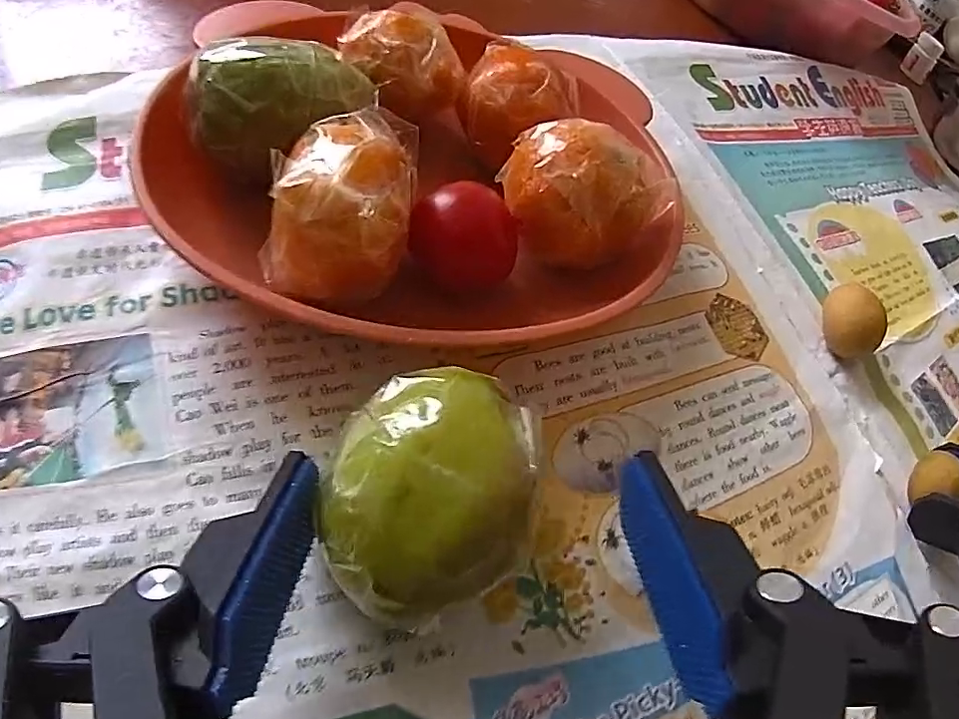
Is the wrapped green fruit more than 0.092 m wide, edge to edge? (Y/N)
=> N
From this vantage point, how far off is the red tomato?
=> Around 0.151 m
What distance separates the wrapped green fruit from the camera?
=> Around 0.098 m
